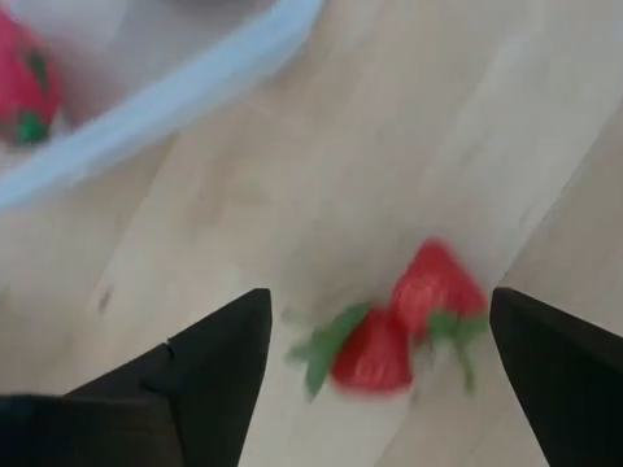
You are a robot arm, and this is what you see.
Estimate the camera's range to the surface at (392, 230). A rough figure will do.
Answer: That's 0.16 metres.
For this image, determine the depth of the surface at (72, 43). A rough figure will do.
Answer: Around 0.19 metres.
So is the surface at (418, 219) further from the camera than 0.3 metres, would you say? Answer yes or no.
Answer: no
Which one is deeper in the image, the surface at (64, 322) or the surface at (316, 22)?
Answer: The surface at (64, 322) is further.
Checking: how far is the surface at (64, 322) from the surface at (418, 219)? A rough figure will do.
Answer: ~0.16 metres
How far back from the lens is the surface at (569, 187)? A rough figure will do.
Answer: That's 0.14 metres.
The surface at (279, 191) is how far from the camera? A rough figure will do.
Answer: Estimated at 0.17 metres.
